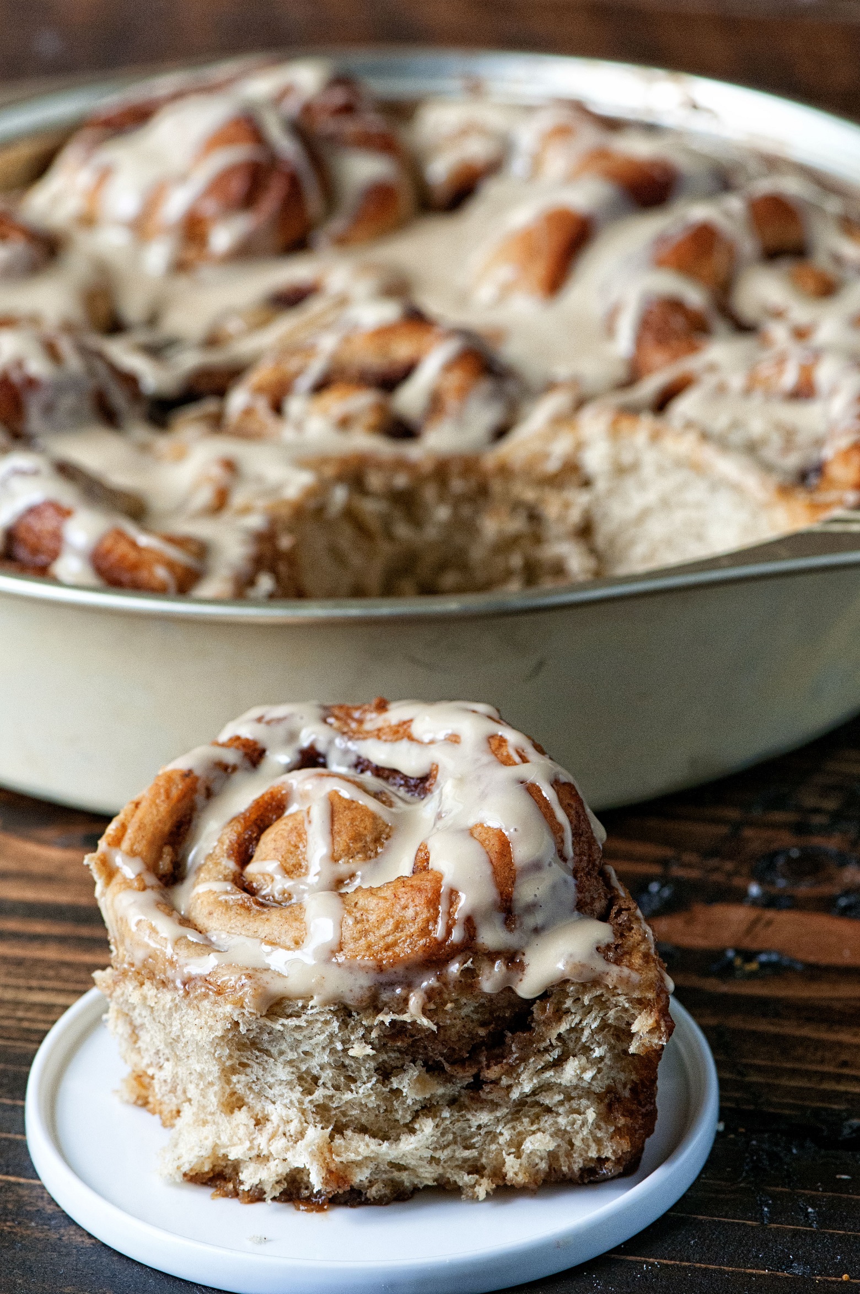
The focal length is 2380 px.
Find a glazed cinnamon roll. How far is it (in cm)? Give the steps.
Pixel: (379, 959)
Opposite edges: (98, 850), (653, 1073)
Size in the image = √((653 − 98)² + (1073 − 850)²) = 598 px
Actual size ≈ 8.6 cm
Distance from the camera = focal length × actual size / size in the image = 2380 × 8.6 / 598 = 34.2 cm
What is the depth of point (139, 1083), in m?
0.362
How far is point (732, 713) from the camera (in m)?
0.456
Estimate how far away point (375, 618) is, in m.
0.413
